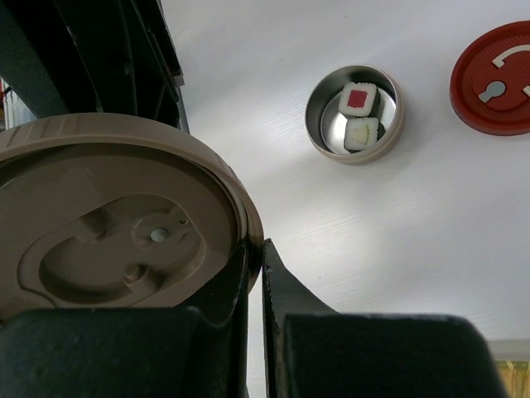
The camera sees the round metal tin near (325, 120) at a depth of 431 mm.
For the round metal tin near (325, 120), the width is 115 mm.
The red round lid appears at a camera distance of 342 mm.
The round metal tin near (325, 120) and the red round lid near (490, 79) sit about 185 mm from each other.
